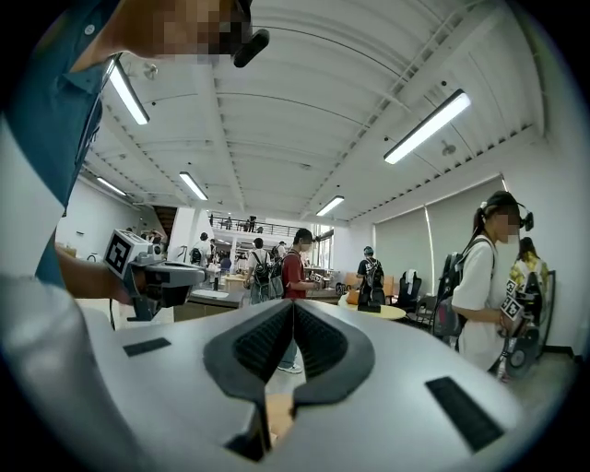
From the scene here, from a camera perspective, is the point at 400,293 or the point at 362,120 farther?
the point at 400,293

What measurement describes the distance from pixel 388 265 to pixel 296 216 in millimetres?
3075

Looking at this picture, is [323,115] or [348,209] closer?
[323,115]

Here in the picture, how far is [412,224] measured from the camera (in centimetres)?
267.5

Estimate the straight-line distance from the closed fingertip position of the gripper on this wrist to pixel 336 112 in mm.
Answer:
1866

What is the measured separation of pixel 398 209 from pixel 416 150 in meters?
1.760

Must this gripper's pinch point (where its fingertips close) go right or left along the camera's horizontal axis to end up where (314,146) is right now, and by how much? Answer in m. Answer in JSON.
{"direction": "right", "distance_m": 0.278}

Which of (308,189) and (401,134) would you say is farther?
(308,189)

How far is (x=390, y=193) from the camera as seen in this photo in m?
2.771

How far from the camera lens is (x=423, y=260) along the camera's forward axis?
232.2cm

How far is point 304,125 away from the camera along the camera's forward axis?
4.823 ft

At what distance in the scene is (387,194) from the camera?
2841 mm

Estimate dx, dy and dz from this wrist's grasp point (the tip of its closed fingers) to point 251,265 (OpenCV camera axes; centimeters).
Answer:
(-80.9, 54.5, 233.7)

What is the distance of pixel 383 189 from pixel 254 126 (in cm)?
272.4

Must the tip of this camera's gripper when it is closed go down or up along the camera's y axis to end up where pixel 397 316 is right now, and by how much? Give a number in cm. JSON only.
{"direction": "down", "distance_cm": 82.3}

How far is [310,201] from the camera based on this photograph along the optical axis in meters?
3.600

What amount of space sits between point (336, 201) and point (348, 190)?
50.2 centimetres

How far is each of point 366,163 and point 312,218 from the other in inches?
105.56

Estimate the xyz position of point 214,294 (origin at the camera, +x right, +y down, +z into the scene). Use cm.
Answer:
(-98.4, 75.2, 146.1)

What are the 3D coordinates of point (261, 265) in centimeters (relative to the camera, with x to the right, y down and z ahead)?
(-62.3, 59.0, 243.6)

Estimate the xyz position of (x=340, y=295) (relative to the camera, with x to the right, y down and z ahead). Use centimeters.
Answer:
(143.2, 202.1, 412.1)

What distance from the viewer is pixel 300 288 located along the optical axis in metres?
1.254

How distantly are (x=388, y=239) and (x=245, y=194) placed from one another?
13.011ft

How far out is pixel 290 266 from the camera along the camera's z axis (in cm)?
130.0

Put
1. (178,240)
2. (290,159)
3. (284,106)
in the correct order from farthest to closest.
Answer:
(178,240) → (290,159) → (284,106)

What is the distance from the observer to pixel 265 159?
2149mm

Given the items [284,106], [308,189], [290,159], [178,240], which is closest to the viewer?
[284,106]
